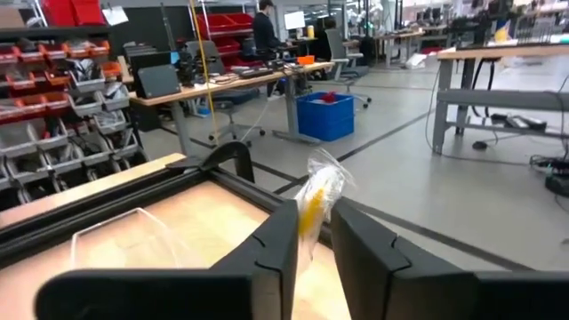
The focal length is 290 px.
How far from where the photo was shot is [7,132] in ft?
4.83

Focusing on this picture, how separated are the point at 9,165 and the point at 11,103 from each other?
323mm

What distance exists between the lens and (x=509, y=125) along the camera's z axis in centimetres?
219.2

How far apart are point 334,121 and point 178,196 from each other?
2.58 meters

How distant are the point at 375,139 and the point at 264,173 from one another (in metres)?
1.23

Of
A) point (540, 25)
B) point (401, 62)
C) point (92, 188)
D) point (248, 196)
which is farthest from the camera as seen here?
point (401, 62)

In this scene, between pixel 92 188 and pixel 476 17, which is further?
pixel 476 17

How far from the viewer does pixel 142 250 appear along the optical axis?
326 mm

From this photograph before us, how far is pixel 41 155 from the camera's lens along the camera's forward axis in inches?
61.07

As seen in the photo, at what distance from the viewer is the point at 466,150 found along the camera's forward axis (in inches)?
95.58

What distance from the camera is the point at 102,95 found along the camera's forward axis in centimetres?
168.5

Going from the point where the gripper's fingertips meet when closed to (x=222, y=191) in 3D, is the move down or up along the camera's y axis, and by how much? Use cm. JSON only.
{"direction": "down", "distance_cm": 2.7}

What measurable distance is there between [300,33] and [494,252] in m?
4.52

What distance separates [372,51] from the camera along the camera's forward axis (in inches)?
226.09

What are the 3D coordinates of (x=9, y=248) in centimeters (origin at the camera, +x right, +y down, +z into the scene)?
(-31.7, 10.0, 32.7)

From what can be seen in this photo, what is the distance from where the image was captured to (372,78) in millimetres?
5548

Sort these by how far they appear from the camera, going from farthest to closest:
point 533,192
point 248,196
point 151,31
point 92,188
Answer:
point 151,31, point 533,192, point 92,188, point 248,196

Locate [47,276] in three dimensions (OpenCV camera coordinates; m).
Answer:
(-0.254, 0.123, 0.303)

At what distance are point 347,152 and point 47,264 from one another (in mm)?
2501

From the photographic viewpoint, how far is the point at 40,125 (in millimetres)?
1567

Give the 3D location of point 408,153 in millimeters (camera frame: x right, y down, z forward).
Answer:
(1082, -74, 2525)

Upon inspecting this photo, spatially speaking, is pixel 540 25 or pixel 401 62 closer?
pixel 540 25

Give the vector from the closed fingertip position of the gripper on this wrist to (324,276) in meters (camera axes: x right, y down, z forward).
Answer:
(0.026, 0.088, 0.158)

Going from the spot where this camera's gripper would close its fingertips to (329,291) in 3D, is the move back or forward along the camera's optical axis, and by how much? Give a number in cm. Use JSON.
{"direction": "forward", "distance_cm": 14.2}

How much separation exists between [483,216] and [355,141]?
1420 mm

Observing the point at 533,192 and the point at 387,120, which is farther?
the point at 387,120

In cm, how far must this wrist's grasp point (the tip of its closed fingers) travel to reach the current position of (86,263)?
32.5
